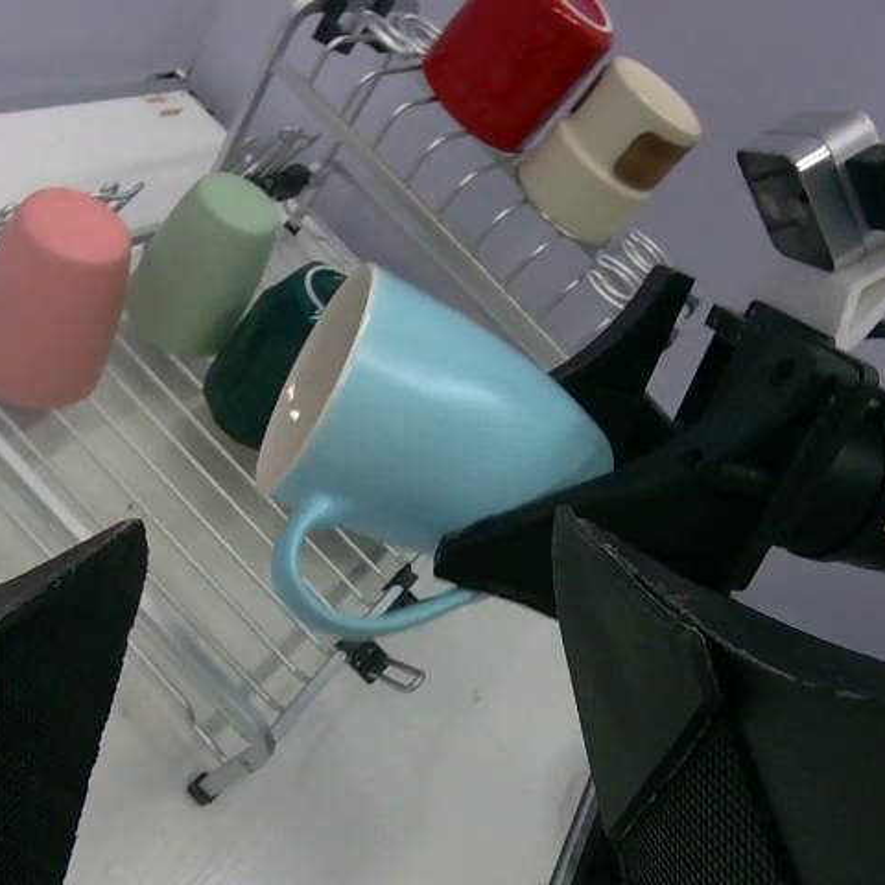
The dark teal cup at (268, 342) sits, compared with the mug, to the left in the photo.
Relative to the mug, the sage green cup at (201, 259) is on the left in the image.
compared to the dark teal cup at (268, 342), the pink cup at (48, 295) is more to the left in this shot.
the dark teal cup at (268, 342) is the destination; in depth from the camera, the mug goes farther
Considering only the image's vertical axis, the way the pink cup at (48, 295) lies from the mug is up.
